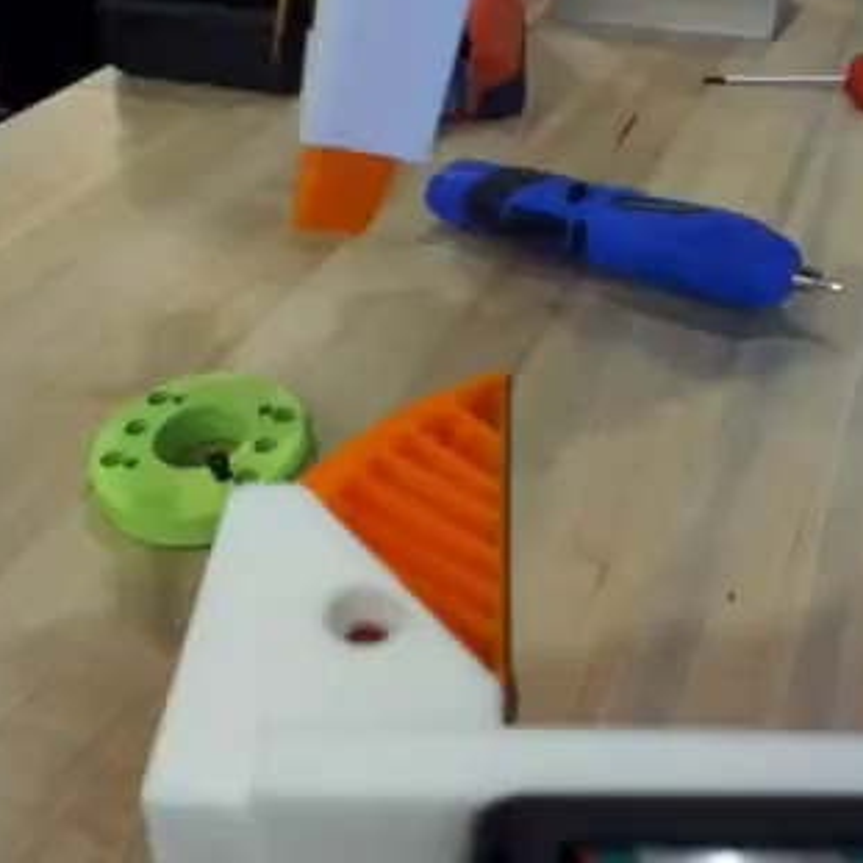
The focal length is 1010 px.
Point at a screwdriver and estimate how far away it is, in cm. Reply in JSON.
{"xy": [695, 251], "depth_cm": 48.4}
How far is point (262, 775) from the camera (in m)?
0.103
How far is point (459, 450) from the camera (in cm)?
17.3
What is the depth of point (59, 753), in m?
0.321
